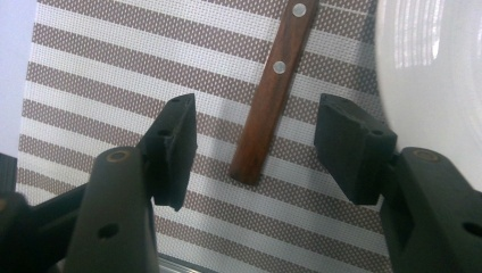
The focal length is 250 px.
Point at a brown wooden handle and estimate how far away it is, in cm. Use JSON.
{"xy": [269, 98], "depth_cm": 11.8}
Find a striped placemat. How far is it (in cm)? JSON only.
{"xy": [127, 54], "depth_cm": 13.5}
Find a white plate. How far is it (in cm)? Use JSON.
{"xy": [429, 30], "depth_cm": 8.7}
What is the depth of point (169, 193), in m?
0.083
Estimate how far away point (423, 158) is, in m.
0.074
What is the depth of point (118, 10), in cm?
13.2
